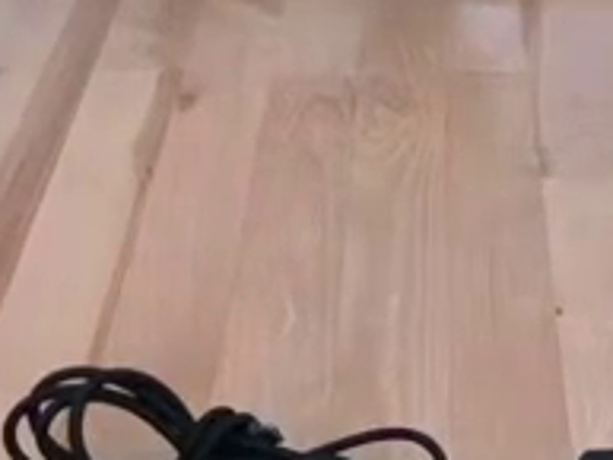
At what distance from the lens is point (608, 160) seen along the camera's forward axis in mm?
496

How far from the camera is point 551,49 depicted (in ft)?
1.867

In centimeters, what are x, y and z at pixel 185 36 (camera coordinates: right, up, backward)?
(-6.1, 10.4, -59.3)

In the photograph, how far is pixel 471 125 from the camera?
521 millimetres

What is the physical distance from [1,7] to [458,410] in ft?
1.225

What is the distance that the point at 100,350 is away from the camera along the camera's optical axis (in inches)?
16.74

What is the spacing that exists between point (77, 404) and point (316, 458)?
81 millimetres

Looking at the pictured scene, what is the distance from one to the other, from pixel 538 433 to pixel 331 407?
0.080 meters

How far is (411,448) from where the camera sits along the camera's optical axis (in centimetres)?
37.7

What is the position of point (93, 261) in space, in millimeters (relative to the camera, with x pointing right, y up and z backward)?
(-87, -15, -464)

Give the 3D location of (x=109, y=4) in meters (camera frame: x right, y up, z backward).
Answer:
(-0.105, 0.125, -0.621)

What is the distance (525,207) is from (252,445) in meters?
0.189

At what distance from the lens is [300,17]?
1.978 ft

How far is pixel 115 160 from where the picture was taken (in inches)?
20.31

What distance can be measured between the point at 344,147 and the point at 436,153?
0.045m

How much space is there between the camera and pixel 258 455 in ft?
1.155

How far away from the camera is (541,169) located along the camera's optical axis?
0.492 metres

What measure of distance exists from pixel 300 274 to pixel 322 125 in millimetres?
106
